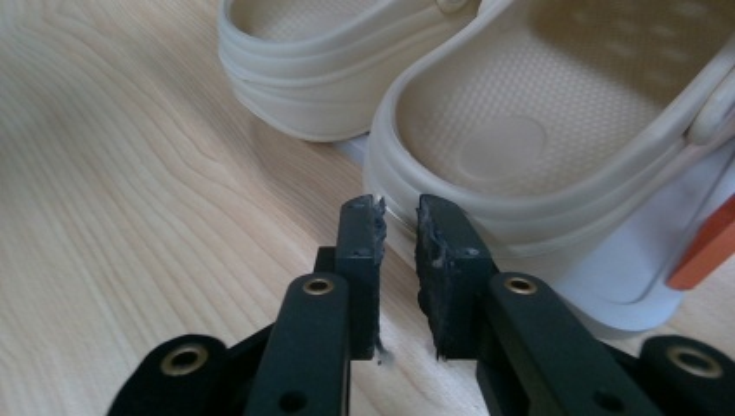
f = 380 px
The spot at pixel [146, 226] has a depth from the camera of 7.1 in.
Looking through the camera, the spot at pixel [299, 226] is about 6.9 in away.
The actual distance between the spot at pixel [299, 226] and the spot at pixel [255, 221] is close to 0.8 in.
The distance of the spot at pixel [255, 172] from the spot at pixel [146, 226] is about 2.2 in.
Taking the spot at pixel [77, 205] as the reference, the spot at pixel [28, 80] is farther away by 2.2 in.
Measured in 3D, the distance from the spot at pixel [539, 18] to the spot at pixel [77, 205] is 9.2 in.
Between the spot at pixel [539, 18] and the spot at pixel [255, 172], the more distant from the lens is the spot at pixel [255, 172].
